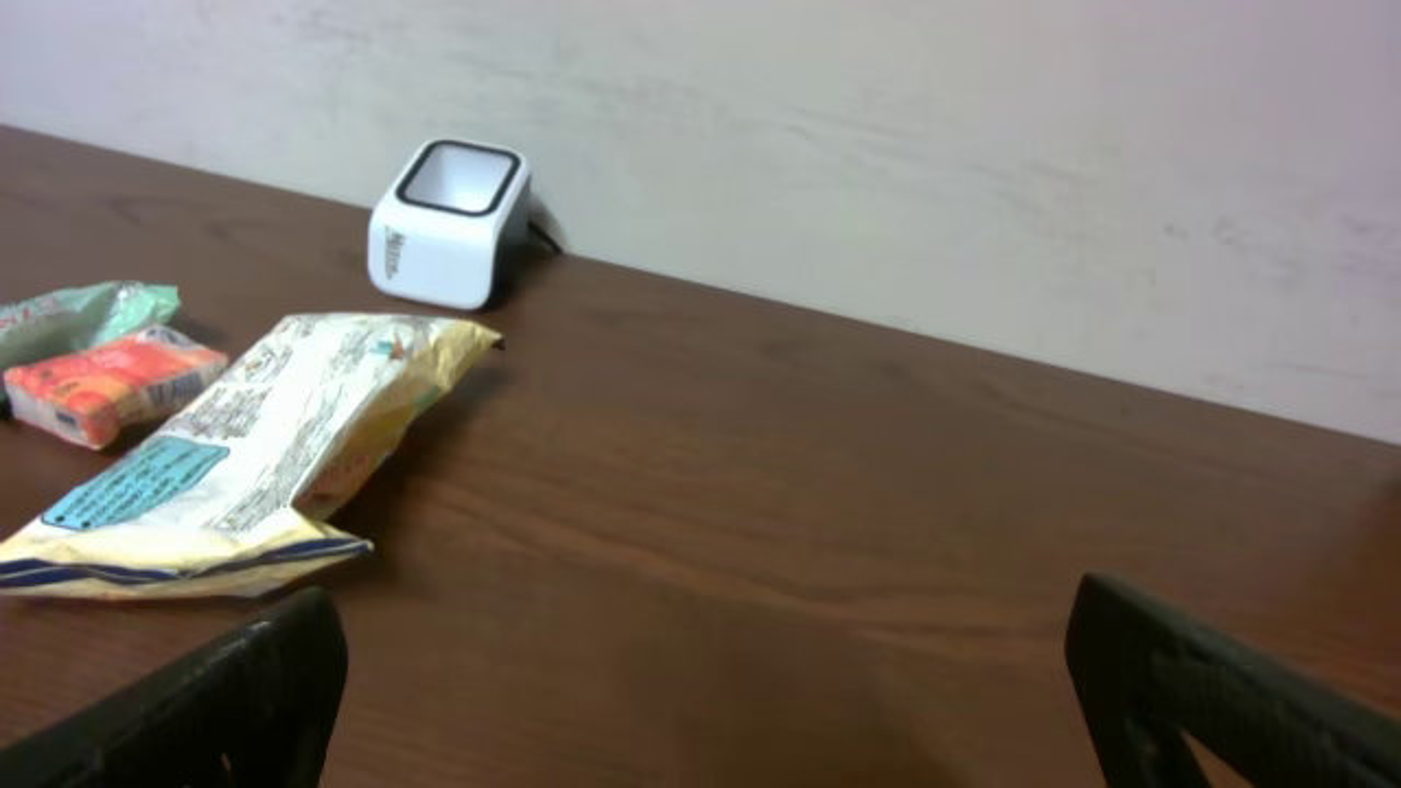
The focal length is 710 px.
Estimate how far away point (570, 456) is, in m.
0.389
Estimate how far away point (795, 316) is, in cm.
60.2
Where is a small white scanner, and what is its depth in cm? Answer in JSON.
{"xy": [449, 219], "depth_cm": 48.1}
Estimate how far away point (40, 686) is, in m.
0.234
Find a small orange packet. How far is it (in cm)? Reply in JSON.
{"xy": [110, 386], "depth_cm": 31.8}
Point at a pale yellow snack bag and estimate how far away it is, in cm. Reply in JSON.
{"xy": [191, 524], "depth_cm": 24.7}
